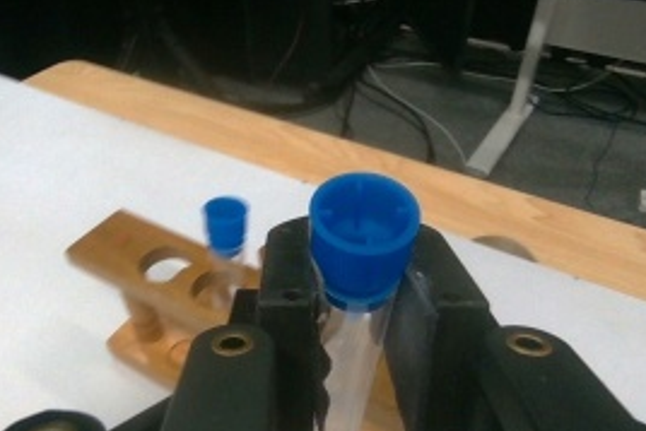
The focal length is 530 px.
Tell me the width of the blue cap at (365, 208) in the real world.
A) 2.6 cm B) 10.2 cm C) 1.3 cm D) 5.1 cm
C

